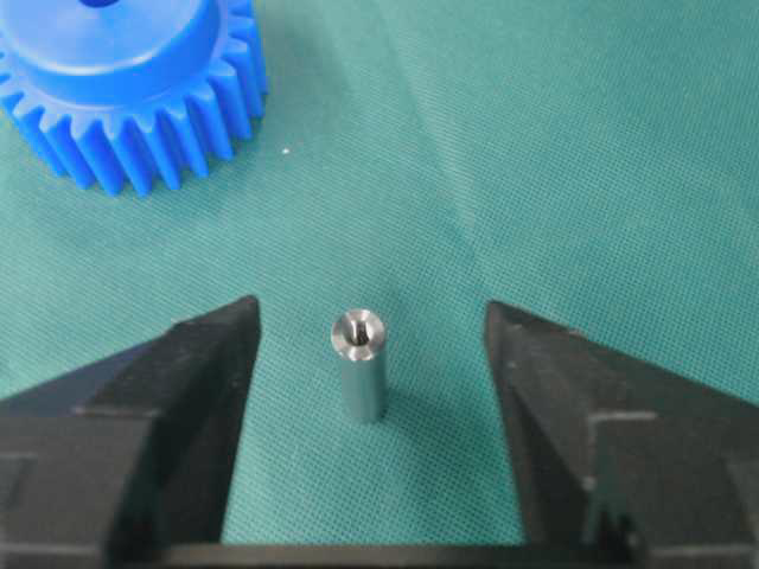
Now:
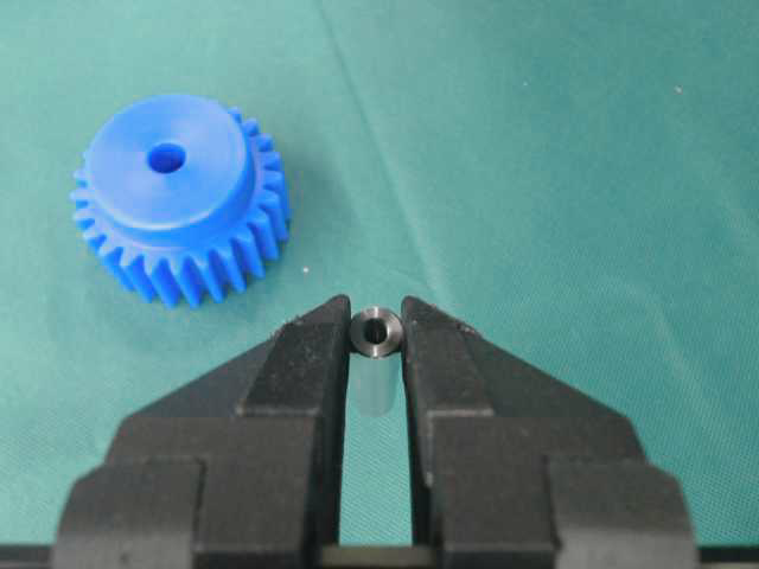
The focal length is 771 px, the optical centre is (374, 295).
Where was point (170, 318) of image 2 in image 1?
[111, 208]
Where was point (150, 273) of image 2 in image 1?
[78, 139]
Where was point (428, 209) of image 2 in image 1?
[442, 80]
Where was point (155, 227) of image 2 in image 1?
[80, 70]
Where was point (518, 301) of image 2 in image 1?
[558, 189]
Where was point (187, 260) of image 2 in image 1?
[128, 122]
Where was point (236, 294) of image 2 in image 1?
[196, 179]
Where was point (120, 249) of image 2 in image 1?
[41, 109]
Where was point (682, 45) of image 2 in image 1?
out of view
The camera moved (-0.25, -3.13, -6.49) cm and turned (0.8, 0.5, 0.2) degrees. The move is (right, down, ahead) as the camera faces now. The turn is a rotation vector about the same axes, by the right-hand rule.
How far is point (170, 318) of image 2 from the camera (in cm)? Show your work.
Match in image 1: (111, 208)
Lens distortion: small
With the camera's turn undone = (111, 208) rotated by (-0.8, -0.5, -0.2) degrees = (104, 220)
Parallax in y = 220 - 318 = -98 px
Pixels from centre = 220 - 295 = -75 px
Depth = (focal length × move down - pixels from centre × move ahead) / parallax = (771 × (-3.13) - (-75) × (-6.49)) / (-98) = (-2413.23 - 486.75) / (-98) = -2899.98 / (-98) = 29.6 cm
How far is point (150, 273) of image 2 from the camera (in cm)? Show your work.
Match in image 1: (78, 139)
Lens distortion: small
With the camera's turn undone = (78, 139) rotated by (-0.8, -0.5, -0.2) degrees = (71, 151)
Parallax in y = 151 - 273 = -122 px
Pixels from centre = 151 - 295 = -144 px
Depth = (focal length × move down - pixels from centre × move ahead) / parallax = (771 × (-3.13) - (-144) × (-6.49)) / (-122) = (-2413.23 - 934.56) / (-122) = -3347.79 / (-122) = 27.4 cm
